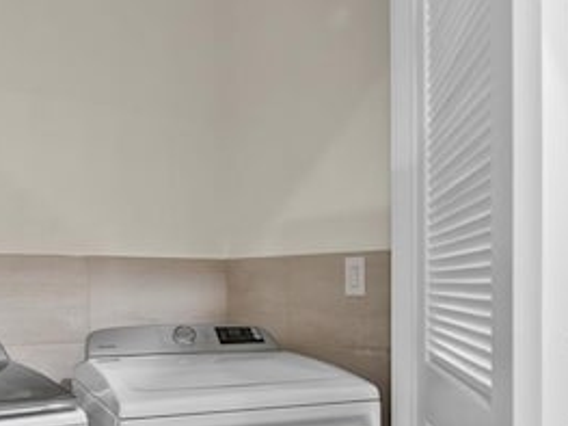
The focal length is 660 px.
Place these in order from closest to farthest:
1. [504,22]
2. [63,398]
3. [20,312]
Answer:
1. [504,22]
2. [63,398]
3. [20,312]

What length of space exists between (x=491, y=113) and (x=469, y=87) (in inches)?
6.5

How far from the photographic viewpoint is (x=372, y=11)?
81.4 inches

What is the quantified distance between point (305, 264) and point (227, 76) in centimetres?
86

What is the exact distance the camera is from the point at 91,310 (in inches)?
83.4

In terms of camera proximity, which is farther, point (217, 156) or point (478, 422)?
point (217, 156)

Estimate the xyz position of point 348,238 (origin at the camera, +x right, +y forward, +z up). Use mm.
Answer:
(185, 2032, -86)

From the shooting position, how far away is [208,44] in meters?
2.57

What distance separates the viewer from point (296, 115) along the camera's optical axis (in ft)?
7.51

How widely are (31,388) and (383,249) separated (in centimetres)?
104

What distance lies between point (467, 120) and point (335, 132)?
968 mm

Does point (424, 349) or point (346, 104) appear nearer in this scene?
point (424, 349)

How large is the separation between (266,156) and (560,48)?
3.19 feet

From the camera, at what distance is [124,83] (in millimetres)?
2306

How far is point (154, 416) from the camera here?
4.64 ft

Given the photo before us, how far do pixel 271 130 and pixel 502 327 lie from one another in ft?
5.17

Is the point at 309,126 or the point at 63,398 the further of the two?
the point at 309,126

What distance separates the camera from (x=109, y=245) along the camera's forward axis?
7.21ft

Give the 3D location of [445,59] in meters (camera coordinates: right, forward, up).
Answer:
(0.31, 1.39, 0.29)

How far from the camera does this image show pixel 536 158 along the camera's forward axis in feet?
3.10

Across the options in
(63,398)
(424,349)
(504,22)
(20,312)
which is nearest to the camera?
(504,22)

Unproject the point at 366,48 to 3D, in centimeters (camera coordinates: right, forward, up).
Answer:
(23, 207, 48)

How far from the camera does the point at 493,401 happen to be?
0.95m
